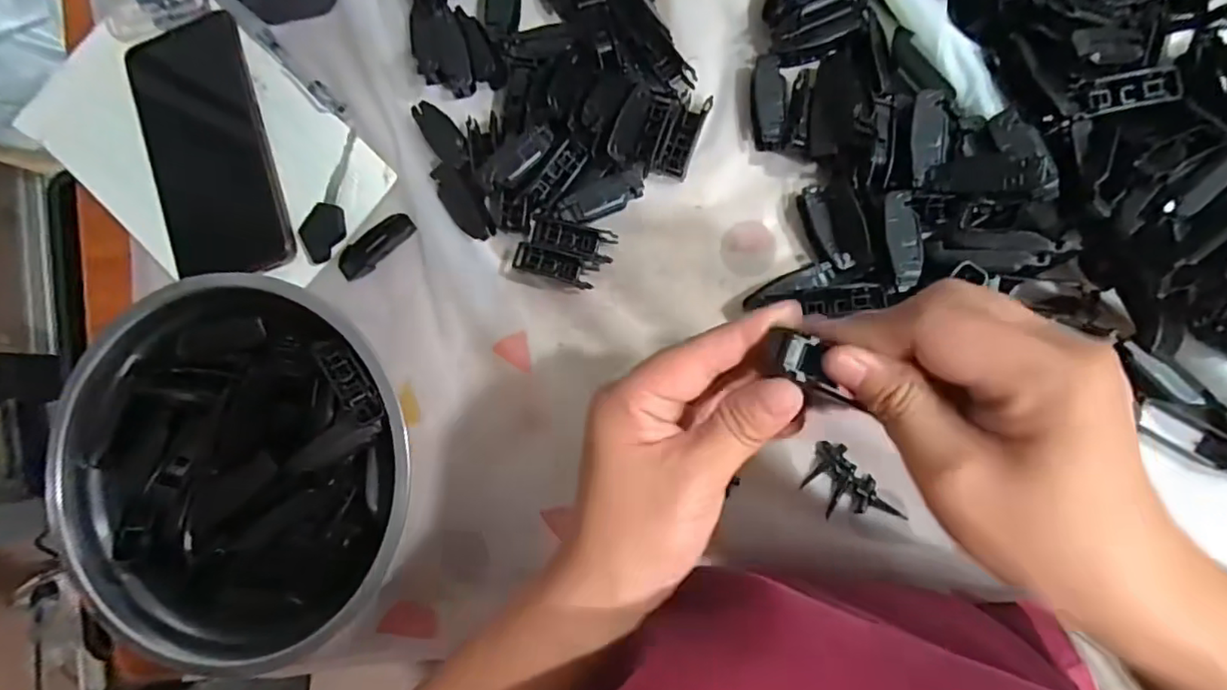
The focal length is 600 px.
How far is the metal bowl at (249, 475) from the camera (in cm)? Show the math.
Edge pixels: (226, 274), (226, 675)
Physical span parallel to the image plane ≈ 22.5 cm
Span in the image = 675 − 274 = 401 px
Distance from the camera = focal length × physical span ÷ span in the image = 600 × 22.5 ÷ 401 = 33.7 cm
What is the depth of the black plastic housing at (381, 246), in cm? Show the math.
Edge pixels: (341, 272), (411, 219)
Physical span parallel to the image plane ≈ 5.2 cm
Span in the image = √((411 − 341)² + (272 − 219)²) = 88 px
Distance from the camera = focal length × physical span ÷ span in the image = 600 × 5.2 ÷ 88 = 35.5 cm
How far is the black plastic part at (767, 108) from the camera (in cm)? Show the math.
Edge pixels: (769, 54), (769, 151)
Physical span parallel to the image plane ≈ 5.4 cm
Span in the image = 151 − 54 = 97 px
Distance from the camera = focal length × physical span ÷ span in the image = 600 × 5.4 ÷ 97 = 33.4 cm
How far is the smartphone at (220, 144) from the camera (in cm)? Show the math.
Edge pixels: (176, 26), (240, 271)
Physical span parallel to the image plane ≈ 15.8 cm
Span in the image = √((240 − 176)² + (271 − 26)²) = 253 px
Distance from the camera = focal length × physical span ÷ span in the image = 600 × 15.8 ÷ 253 = 37.5 cm
